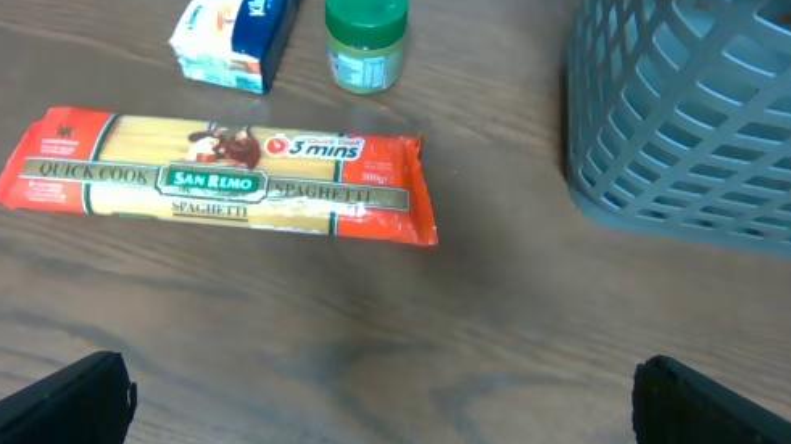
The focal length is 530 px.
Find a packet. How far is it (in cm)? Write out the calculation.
Pixel: (99, 163)
Endpoints: (11, 154), (425, 192)
Apparent size = √((425 − 11)² + (192 − 154)²) = 416 px
True size ≈ 30.7 cm
Distance = focal length × true size ÷ apparent size = 530 × 30.7 ÷ 416 = 39.1 cm
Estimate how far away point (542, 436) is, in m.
0.34
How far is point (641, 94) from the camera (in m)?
0.29
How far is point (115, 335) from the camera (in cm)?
35.4
